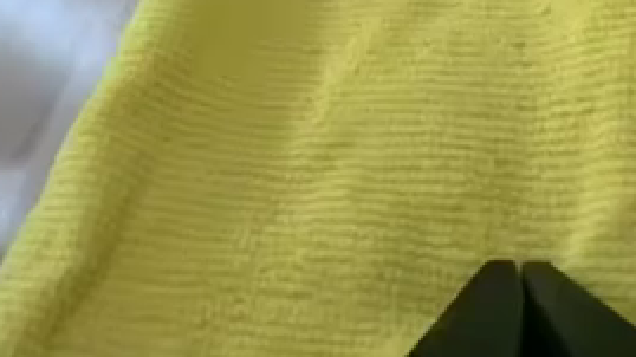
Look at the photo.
The distance from the camera to the surface at (251, 225) is thirteen centimetres.
As far as I can tell, the surface at (322, 317) is twelve centimetres from the camera.
From the viewpoint of this photo, the surface at (280, 150) is fourteen centimetres away.
In this photo, of the surface at (55, 72) and the surface at (296, 270), the more distant one is the surface at (55, 72).
The distance from the camera to the surface at (358, 353) is eleven centimetres.
The surface at (213, 8) sits fifteen centimetres from the camera.
